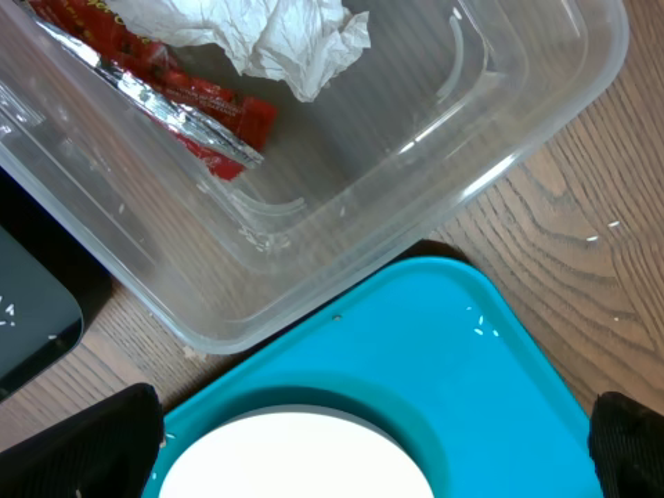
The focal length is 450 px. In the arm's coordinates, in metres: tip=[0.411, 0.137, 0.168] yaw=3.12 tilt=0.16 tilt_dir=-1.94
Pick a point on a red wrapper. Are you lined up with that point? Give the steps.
Red wrapper: pixel (101, 28)
Where the gripper would land: (359, 220)
Gap right in the image: about -0.116 m
Gap up in the image: about 0.095 m
Image right, in the arm's axes = (cos(yaw), sin(yaw)) = (cos(3.12), sin(3.12)) = (-1.000, 0.022)
Image up, in the arm's axes = (-sin(yaw), cos(yaw)) = (-0.022, -1.000)
Move = gap right * image right + gap up * image up = -0.116 * (-1.000, 0.022) + 0.095 * (-0.022, -1.000) = (0.114, -0.098) m
Goal = tip + move = (0.411, 0.137) + (0.114, -0.098) = (0.525, 0.039) m
Distance to move = sqrt(0.114^2 + (-0.098)^2) = 0.150 m
Lined up (within 0.02 m)? 0.150 >= 0.02, so no
